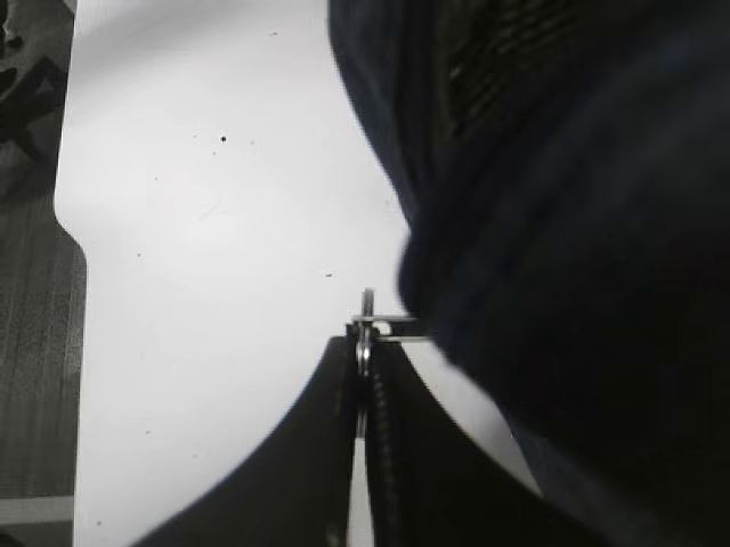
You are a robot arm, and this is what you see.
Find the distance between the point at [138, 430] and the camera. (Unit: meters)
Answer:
approx. 0.22m
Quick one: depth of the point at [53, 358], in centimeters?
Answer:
approx. 139cm
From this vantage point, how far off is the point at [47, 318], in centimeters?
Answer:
approx. 146cm
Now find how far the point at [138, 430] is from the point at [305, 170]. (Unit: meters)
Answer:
approx. 0.14m
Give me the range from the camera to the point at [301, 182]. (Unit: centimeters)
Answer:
approx. 27cm
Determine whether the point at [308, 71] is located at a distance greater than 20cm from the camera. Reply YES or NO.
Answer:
YES
